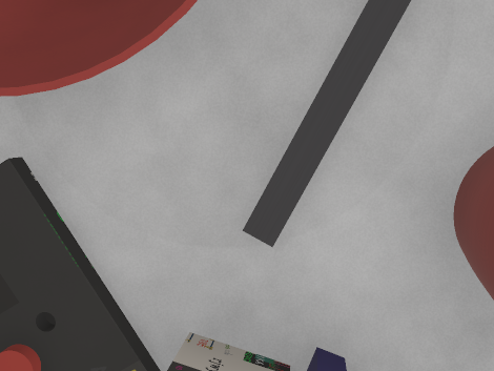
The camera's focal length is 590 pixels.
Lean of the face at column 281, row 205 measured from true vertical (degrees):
90 deg
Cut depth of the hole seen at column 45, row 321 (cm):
0.9 cm
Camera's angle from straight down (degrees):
8 deg
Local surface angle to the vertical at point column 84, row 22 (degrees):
32 deg
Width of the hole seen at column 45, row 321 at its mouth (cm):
0.8 cm
